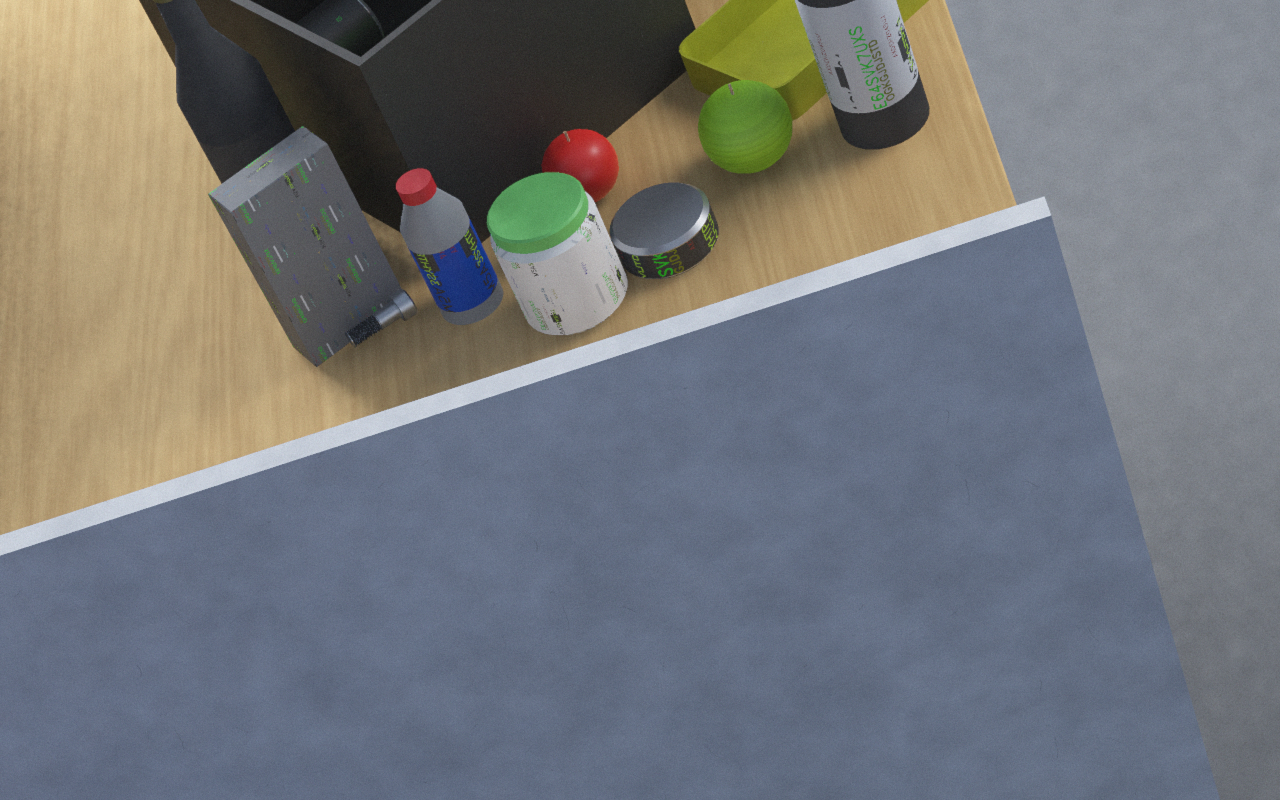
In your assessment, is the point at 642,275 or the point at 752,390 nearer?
the point at 752,390

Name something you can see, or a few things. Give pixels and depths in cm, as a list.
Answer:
- can [664,230]: 226.8 cm
- box [306,243]: 227.9 cm

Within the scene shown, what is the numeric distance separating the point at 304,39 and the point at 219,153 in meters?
0.13

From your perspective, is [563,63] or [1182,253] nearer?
[563,63]

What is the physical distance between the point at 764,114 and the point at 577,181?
0.568 feet

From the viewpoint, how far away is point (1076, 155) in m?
3.45

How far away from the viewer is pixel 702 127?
91.02 inches

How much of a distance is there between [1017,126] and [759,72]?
1.16 meters

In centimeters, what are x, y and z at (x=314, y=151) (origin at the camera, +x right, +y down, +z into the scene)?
(-25.9, -19.8, 224.6)

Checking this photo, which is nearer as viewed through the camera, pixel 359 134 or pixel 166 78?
pixel 359 134

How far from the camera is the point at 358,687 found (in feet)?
6.71

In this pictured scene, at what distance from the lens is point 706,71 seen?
2.40 meters

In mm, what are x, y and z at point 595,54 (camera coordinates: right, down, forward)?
(-38, -293, 2390)

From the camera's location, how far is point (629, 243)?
227.1cm

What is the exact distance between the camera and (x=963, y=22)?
12.152 ft

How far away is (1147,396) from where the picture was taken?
10.285ft

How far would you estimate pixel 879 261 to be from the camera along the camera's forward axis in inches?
72.58

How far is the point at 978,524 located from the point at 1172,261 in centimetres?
134.3
